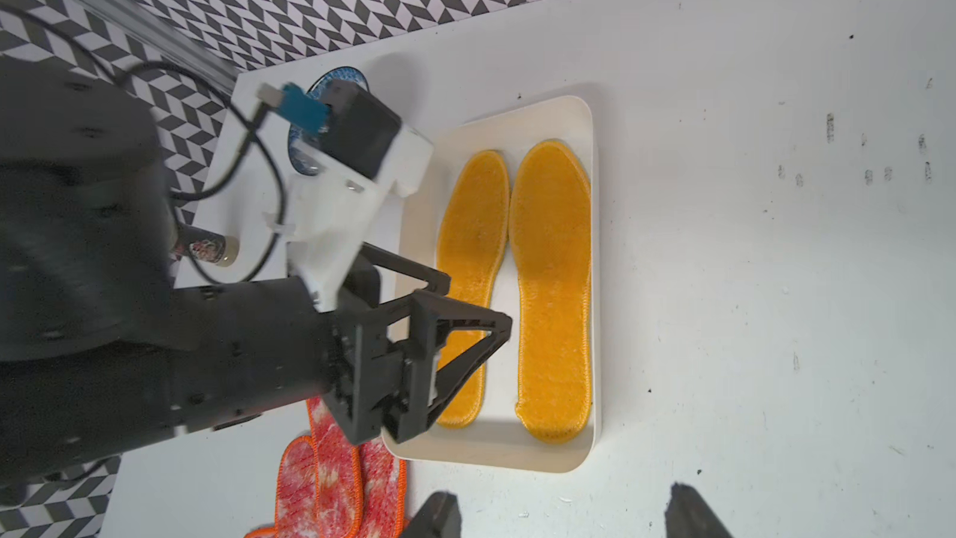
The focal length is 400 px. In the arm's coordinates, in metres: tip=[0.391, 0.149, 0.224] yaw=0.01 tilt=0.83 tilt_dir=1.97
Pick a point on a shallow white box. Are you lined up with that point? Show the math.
Shallow white box: pixel (495, 441)
Spot straight below the gripper: (650, 435)
Offset right in the picture ≈ -0.119 m
Offset up in the picture ≈ -0.008 m
Picture right, in the arm's axes = (cos(yaw), sin(yaw)) = (cos(0.01), sin(0.01)) = (1.000, 0.010)
Picture up, in the arm's axes = (-sin(yaw), cos(yaw)) = (-0.010, 1.000)
Move = offset right × picture right + offset up × picture up = -0.119 × (1.000, 0.010) + (-0.008) × (-0.010, 1.000) = (-0.119, -0.009) m
Goal = tip + move = (0.391, 0.149) + (-0.119, -0.009) = (0.272, 0.140) m
Length of the move = √((-0.119)² + (-0.009)²) = 0.119 m
Lined up (within 0.02 m)? 0.119 ≥ 0.02, so no
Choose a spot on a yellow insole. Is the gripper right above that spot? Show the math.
Yellow insole: pixel (550, 213)
Spot straight below the gripper: (650, 435)
Offset right in the picture ≈ -0.065 m
Offset up in the picture ≈ 0.163 m
Picture right, in the arm's axes = (cos(yaw), sin(yaw)) = (cos(0.01), sin(0.01)) = (1.000, 0.010)
Picture up, in the arm's axes = (-sin(yaw), cos(yaw)) = (-0.010, 1.000)
Move = offset right × picture right + offset up × picture up = -0.065 × (1.000, 0.010) + 0.163 × (-0.010, 1.000) = (-0.067, 0.162) m
Goal = tip + move = (0.391, 0.149) + (-0.067, 0.162) = (0.324, 0.311) m
Length of the move = √((-0.067)² + 0.162²) = 0.175 m
Lined up (within 0.02 m)? 0.175 ≥ 0.02, so no
